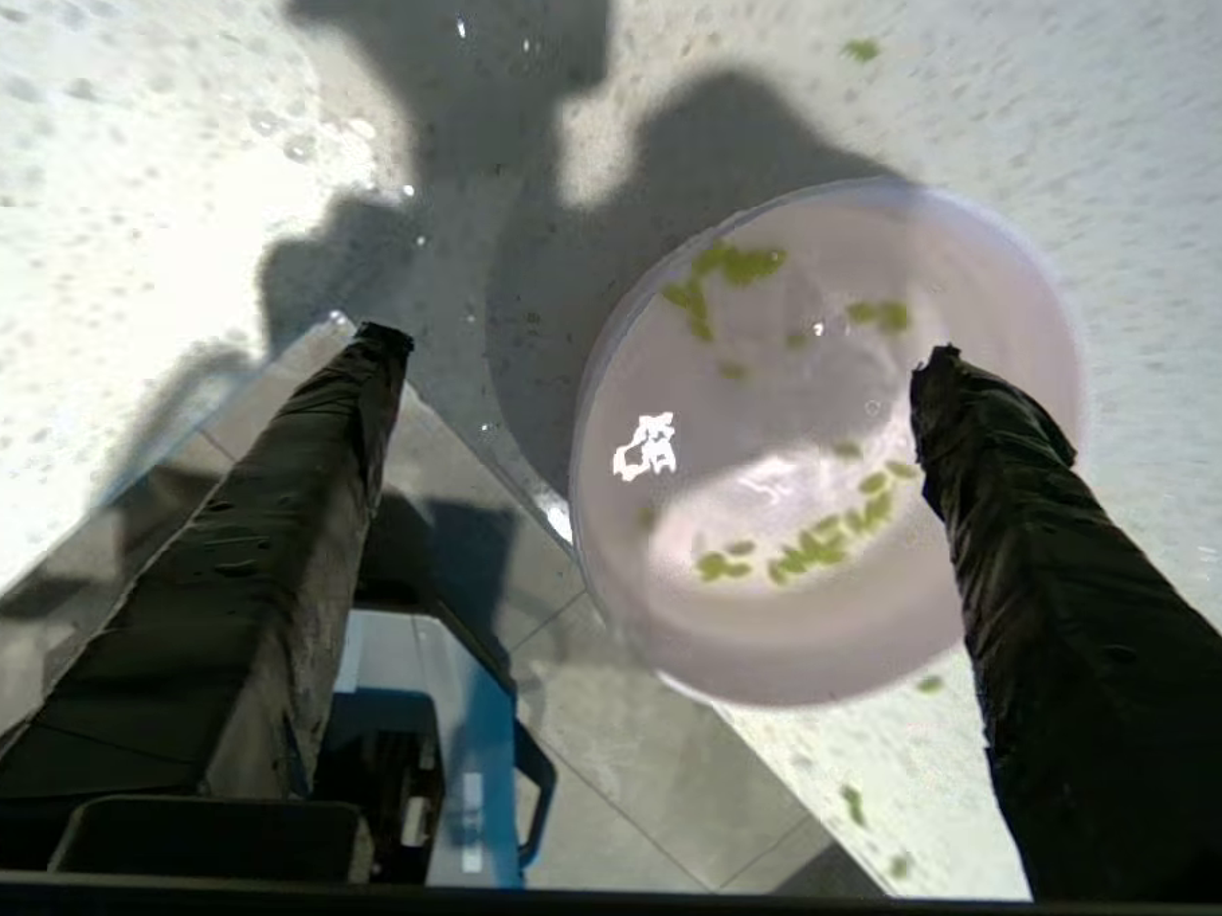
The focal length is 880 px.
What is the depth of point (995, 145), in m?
0.236
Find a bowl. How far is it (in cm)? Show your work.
Location: (778, 486)
Opposite edges: (665, 677), (956, 198)
Apparent span = sqrt((956 - 665)^2 + (677 - 198)^2) = 560 px
Actual span ≈ 13.2 cm
Depth = focal length * actual span / apparent span = 880 * 13.2 / 560 = 20.7 cm
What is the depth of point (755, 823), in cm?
142.2
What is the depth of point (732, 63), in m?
0.210
